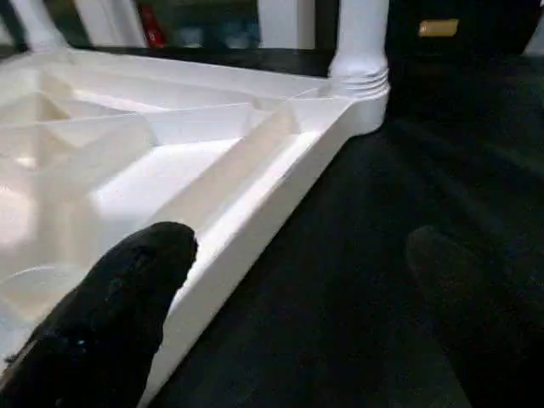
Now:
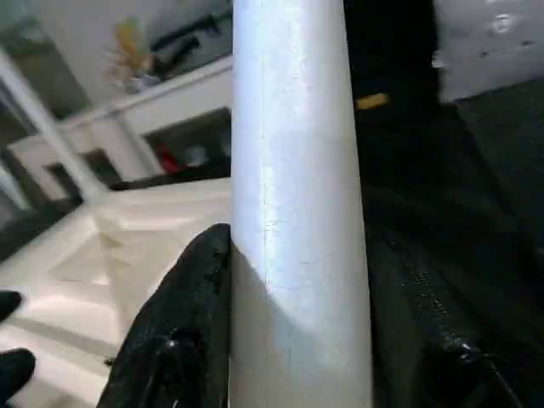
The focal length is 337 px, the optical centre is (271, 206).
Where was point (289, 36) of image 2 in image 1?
out of view
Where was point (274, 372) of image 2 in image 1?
out of view
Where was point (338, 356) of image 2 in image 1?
out of view
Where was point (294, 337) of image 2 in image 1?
out of view
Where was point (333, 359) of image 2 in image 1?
out of view
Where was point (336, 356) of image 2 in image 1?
out of view
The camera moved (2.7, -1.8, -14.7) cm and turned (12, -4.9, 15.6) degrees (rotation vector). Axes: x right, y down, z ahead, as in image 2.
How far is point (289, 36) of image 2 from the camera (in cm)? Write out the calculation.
Same point in image 1: out of view, so can't triangulate
Depth ≈ 10.3 cm
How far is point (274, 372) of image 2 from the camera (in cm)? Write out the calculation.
Same point in image 1: out of view, so can't triangulate
Depth ≈ 8.3 cm
